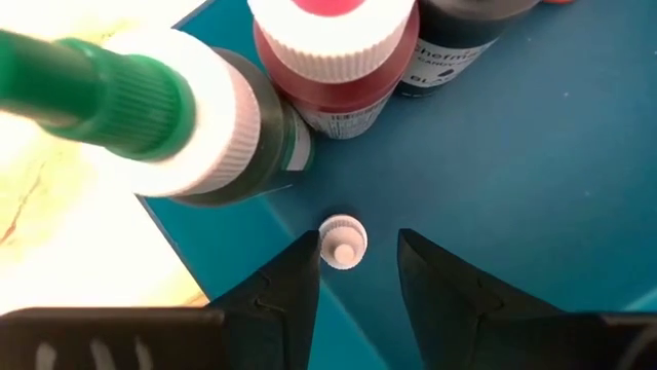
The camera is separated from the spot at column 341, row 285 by 150 millimetres.
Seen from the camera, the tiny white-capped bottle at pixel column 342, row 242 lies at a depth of 123 millimetres.
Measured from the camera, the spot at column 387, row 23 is 49 millimetres away.
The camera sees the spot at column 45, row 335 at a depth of 35 millimetres.
